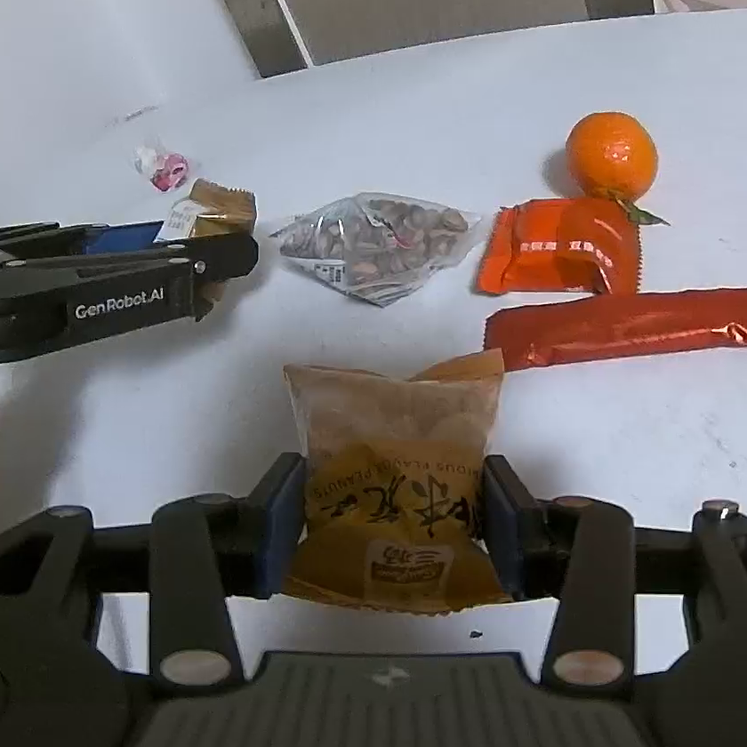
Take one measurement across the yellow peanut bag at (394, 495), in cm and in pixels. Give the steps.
Actual span ≈ 4.8 cm
Endpoints: (393, 379), (396, 611)
Span in pixels = √((396 − 393)² + (611 − 379)²) = 232 px
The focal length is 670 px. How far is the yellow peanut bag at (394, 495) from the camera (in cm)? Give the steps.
Depth = focal length × actual span ÷ span in pixels = 670 × 4.8 ÷ 232 = 13.9 cm
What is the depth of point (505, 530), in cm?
10.7
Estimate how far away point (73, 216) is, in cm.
49.8
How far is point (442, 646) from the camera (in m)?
0.191
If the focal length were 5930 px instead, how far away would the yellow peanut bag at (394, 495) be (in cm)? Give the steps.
Depth = focal length × actual span ÷ span in pixels = 5930 × 4.8 ÷ 232 = 122.7 cm
